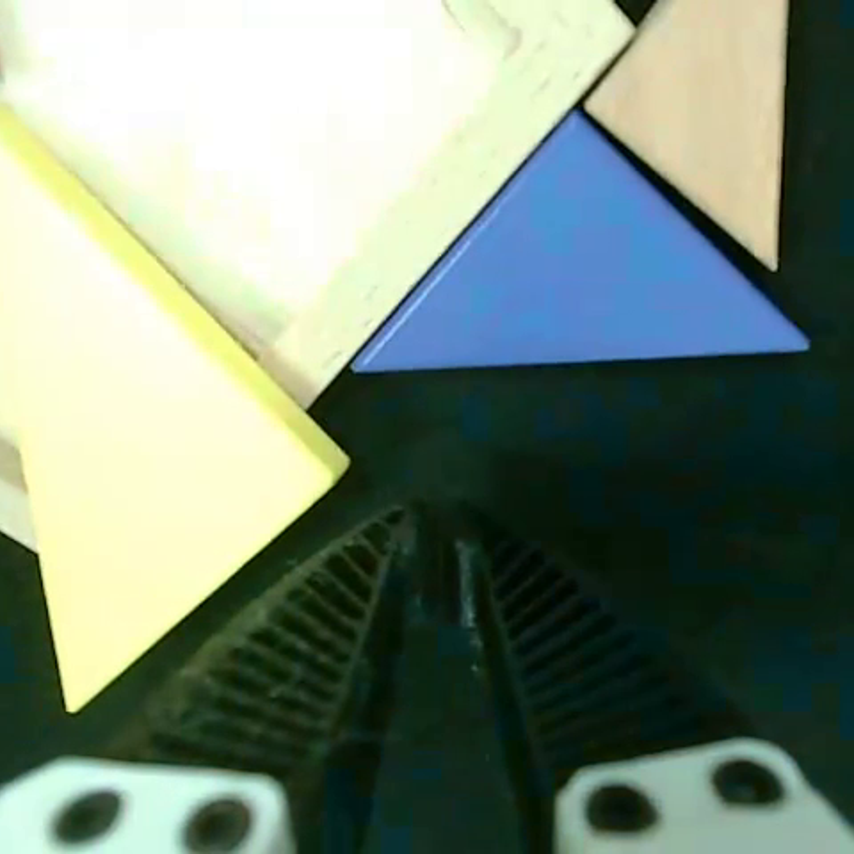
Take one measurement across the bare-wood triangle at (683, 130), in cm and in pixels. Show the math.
True size ≈ 2.3 cm
Edges: (604, 127), (782, 135)
Size in pixels = √((782 − 604)² + (135 − 127)²) = 178 px
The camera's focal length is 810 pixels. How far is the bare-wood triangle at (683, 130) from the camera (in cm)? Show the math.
Distance = focal length × true size / size in pixels = 810 × 2.3 / 178 = 10.5 cm
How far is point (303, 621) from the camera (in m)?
0.10
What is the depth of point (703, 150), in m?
0.11
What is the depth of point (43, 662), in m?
0.16
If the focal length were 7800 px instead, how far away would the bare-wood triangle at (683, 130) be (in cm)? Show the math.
Distance = focal length × true size / size in pixels = 7800 × 2.3 / 178 = 100.8 cm
